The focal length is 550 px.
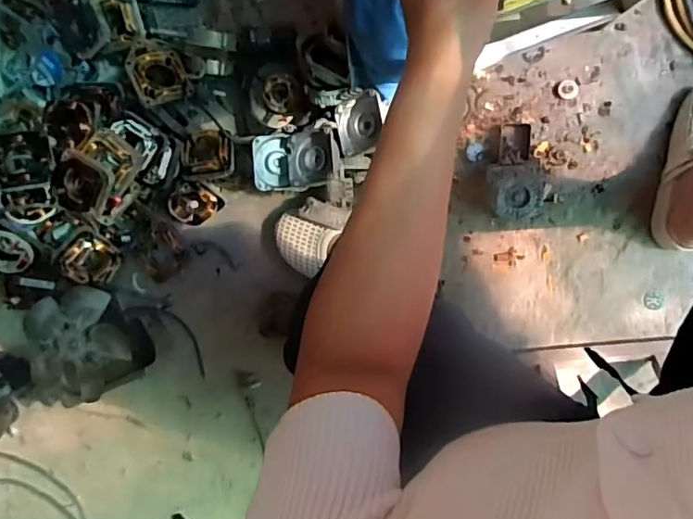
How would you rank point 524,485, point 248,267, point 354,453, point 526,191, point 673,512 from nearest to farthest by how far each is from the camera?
point 673,512 → point 524,485 → point 354,453 → point 526,191 → point 248,267

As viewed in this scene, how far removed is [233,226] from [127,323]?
0.230 metres

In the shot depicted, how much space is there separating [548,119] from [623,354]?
393 mm

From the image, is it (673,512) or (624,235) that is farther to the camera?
(624,235)

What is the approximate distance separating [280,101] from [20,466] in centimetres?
79.0

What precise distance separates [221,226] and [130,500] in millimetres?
518

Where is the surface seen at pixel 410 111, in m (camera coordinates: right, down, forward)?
(0.039, -0.090, 0.325)

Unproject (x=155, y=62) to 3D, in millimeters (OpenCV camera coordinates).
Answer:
(-291, -301, 820)

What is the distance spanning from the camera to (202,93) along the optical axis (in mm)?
841

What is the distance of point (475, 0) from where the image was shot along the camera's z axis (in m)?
0.313

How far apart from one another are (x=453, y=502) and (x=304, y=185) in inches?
24.30

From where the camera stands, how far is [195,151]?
2.894ft

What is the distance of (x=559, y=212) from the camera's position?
0.860m

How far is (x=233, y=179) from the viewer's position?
89.6cm

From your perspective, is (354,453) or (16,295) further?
(16,295)

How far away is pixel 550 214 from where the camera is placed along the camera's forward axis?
861 millimetres

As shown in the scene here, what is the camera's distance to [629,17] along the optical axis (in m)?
0.809

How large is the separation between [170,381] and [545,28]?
0.821m

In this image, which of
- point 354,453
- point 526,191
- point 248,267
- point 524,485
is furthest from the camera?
point 248,267

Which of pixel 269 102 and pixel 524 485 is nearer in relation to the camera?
pixel 524 485

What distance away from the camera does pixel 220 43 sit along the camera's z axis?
0.821 m

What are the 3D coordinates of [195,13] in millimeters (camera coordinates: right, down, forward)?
(-249, -406, 880)

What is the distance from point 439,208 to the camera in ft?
1.173
